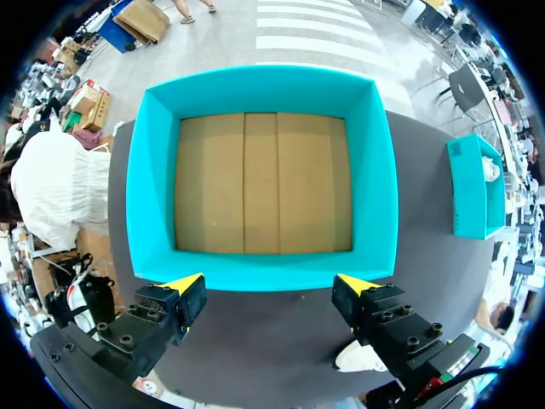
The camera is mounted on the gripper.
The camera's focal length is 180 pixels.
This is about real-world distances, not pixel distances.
Operator: How far apart, point to point, are pixel (382, 154) and pixel (275, 227)?
Robot: Straight line: 22.3 cm.
Operator: How much is the distance from pixel (232, 107) to pixel (417, 167)?
Robot: Around 46.1 cm, point to point.
Operator: Which one is less deep in the scene, pixel (205, 181) or pixel (382, 154)?
Robot: Closer: pixel (382, 154)
Operator: How far is pixel (280, 176) to pixel (205, 181)?
Robot: 14.5 cm or so.
Operator: depth from camera for pixel (127, 145)
Robot: About 33.2 cm from the camera.
